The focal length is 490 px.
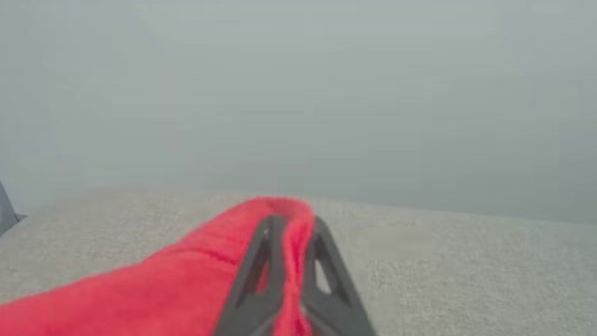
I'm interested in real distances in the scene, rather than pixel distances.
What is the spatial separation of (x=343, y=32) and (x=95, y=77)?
31.8cm

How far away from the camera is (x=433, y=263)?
0.292 metres

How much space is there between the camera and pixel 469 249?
30.6 cm

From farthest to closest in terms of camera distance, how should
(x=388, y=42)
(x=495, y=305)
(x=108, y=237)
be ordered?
(x=388, y=42), (x=108, y=237), (x=495, y=305)

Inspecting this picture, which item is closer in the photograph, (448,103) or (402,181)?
(448,103)

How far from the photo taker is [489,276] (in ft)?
0.924

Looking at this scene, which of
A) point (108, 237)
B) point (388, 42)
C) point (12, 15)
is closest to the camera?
point (108, 237)

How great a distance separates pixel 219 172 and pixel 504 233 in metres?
0.431

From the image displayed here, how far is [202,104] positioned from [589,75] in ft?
1.457

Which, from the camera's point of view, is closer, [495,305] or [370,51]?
[495,305]

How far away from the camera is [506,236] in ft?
1.045

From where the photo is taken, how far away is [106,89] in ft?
2.073

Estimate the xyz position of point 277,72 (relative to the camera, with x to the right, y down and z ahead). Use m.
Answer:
(-0.024, -0.112, 0.582)

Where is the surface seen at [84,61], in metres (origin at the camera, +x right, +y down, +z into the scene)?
(-0.265, -0.132, 0.613)

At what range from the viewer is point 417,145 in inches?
23.79

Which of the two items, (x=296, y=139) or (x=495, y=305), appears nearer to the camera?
(x=495, y=305)

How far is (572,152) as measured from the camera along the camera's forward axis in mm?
577

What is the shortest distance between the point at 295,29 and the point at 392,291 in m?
0.361

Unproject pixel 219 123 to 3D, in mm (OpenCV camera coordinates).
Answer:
(-100, -57, 632)

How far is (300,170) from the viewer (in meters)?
0.652

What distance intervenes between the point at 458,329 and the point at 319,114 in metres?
0.390

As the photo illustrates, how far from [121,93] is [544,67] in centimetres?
50.2

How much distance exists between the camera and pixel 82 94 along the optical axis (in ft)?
2.103
